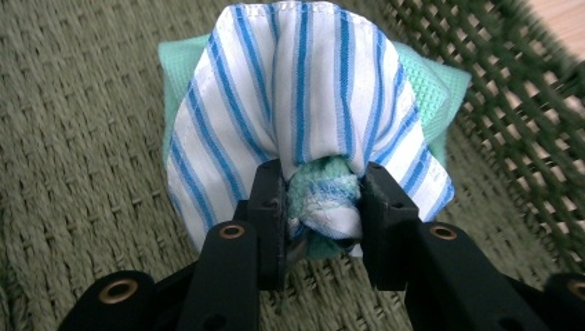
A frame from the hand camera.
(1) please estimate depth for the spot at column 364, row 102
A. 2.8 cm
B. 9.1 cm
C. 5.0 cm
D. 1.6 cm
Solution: B
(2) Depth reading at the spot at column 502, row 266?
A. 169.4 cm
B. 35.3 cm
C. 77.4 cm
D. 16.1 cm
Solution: D
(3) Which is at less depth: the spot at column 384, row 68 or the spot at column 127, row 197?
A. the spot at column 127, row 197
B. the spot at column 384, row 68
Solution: B
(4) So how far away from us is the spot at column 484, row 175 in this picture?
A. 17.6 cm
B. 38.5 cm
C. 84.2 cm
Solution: A
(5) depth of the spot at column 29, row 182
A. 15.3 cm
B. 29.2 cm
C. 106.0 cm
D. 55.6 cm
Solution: A
